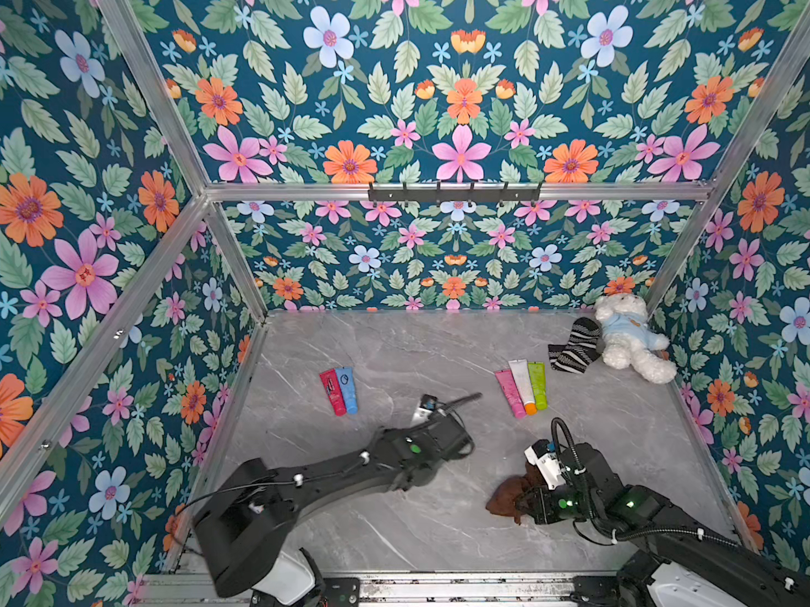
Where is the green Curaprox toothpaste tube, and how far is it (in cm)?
(537, 369), 108.2 cm
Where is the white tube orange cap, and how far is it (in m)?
(521, 373), 1.062 m
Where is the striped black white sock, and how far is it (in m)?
(585, 345), 1.118 m
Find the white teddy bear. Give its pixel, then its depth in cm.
(629, 341), 104.6 cm
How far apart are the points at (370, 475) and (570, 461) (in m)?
0.33
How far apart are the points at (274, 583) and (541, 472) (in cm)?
47.4
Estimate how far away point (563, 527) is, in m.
0.84
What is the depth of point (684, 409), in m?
1.07
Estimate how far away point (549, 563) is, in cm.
79.5
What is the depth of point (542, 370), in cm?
107.9
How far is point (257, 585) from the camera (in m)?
0.47
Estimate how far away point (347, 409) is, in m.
0.99
